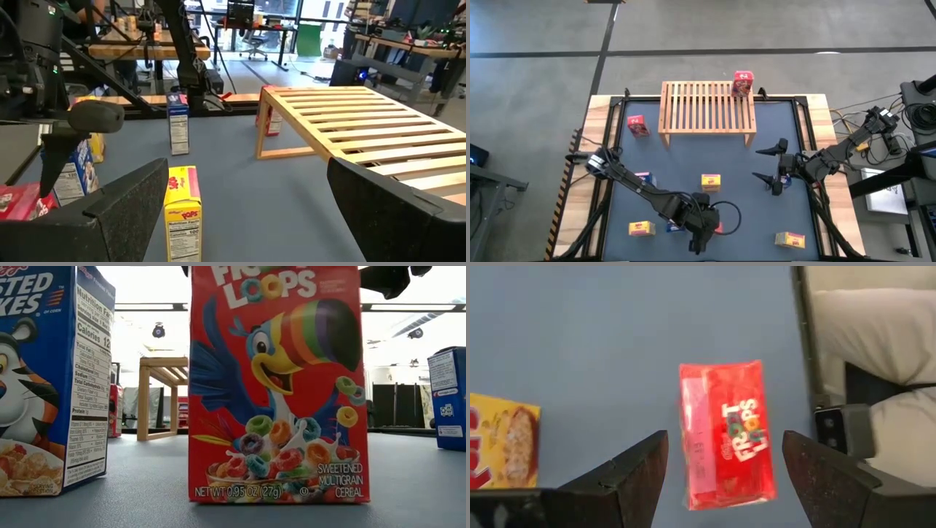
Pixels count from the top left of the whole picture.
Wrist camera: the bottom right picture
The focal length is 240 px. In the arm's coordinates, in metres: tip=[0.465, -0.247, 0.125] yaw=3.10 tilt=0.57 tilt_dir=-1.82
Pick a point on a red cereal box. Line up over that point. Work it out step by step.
Red cereal box: pixel (724, 433)
Where the gripper would land: (727, 440)
Error right in the picture ~ -0.001 m
Error up in the picture ~ 0.003 m
Picture right, in the arm's axes = (cos(yaw), sin(yaw)) = (cos(3.10), sin(3.10)) = (-0.999, 0.042)
Picture up, in the arm's axes = (-sin(yaw), cos(yaw)) = (-0.042, -0.999)
Move = error right * picture right + error up * picture up = -0.001 * (-0.999, 0.042) + 0.003 * (-0.042, -0.999) = (0.001, -0.003) m
Goal = tip + move = (0.465, -0.247) + (0.001, -0.003) = (0.466, -0.250) m
Length of the move = sqrt(0.001**2 + (-0.003)**2) = 0.003 m
Lined up to begin with (within 0.02 m)? 0.003 < 0.02, so yes
